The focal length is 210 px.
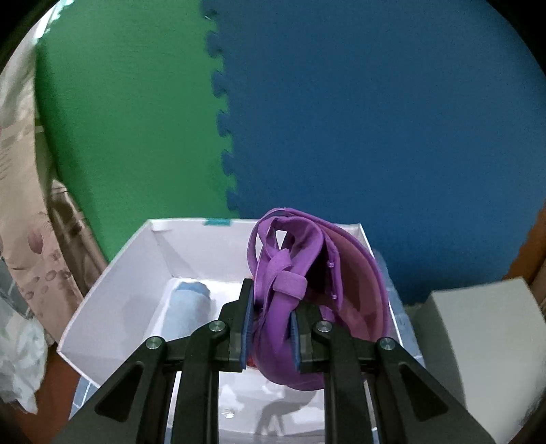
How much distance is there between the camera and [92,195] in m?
0.434

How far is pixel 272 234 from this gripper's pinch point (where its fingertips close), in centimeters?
3.3

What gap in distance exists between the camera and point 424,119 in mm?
252

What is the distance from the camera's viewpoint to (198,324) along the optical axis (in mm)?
219

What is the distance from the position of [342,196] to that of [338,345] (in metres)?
0.335

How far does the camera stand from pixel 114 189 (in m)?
0.416

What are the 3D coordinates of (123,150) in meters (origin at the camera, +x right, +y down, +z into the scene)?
(-0.329, -0.180, 0.358)

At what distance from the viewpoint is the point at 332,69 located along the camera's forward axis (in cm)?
23.7

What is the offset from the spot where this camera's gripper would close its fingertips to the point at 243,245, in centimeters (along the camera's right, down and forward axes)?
(-3.7, -1.7, 14.7)

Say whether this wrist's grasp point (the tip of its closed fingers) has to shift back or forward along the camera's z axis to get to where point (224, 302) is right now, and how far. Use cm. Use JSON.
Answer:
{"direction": "forward", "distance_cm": 15.7}

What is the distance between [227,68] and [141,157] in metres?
0.254

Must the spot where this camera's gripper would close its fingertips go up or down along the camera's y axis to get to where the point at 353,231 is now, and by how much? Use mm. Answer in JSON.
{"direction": "up", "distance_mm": 36}

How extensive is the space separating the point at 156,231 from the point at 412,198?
0.454m

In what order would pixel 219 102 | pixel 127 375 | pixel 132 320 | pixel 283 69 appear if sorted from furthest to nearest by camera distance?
pixel 219 102 → pixel 283 69 → pixel 132 320 → pixel 127 375

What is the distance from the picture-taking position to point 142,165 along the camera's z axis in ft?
1.231

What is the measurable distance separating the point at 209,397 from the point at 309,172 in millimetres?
349

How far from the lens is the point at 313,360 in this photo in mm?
64

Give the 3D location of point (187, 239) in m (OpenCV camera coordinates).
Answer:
(-0.119, 0.011, 0.282)

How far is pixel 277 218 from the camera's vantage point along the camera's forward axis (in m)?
0.135

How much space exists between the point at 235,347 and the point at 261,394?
0.174 m

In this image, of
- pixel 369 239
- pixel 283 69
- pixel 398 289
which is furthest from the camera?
pixel 398 289

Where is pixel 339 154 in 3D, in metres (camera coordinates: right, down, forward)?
(0.113, -0.128, 0.322)

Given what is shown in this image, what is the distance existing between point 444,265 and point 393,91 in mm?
455

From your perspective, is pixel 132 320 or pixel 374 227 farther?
pixel 374 227

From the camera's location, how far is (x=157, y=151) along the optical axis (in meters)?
0.356

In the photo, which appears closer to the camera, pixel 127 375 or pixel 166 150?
pixel 127 375

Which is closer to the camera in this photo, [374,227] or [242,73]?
[242,73]
